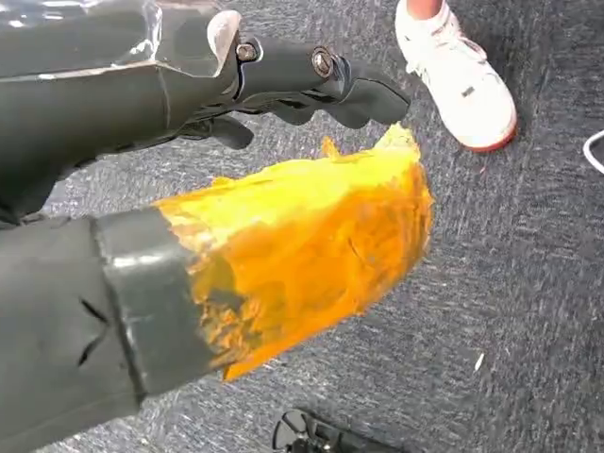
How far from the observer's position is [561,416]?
20.87 inches

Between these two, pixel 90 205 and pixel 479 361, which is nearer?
pixel 479 361

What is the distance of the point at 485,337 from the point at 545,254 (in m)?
0.152

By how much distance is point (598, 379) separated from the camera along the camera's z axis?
0.523 metres

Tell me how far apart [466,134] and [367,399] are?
462 mm

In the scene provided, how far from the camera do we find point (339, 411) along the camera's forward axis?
66.4 centimetres

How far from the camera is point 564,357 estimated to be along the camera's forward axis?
0.546 meters

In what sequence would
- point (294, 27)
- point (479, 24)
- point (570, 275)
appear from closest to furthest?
point (570, 275)
point (479, 24)
point (294, 27)

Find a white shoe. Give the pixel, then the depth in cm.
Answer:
(457, 85), 64.5 cm

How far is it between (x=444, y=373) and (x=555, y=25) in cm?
59.9

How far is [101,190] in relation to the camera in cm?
108.1

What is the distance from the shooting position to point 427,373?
2.028ft

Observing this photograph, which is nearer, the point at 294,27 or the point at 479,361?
the point at 479,361

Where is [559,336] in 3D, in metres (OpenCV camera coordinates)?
(0.359, 0.154, 0.555)

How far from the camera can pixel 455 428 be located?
1.907 feet

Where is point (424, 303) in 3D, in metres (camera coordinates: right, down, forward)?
(0.197, 0.124, 0.647)

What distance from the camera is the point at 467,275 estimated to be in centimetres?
63.1

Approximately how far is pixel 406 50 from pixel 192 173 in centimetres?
54.0
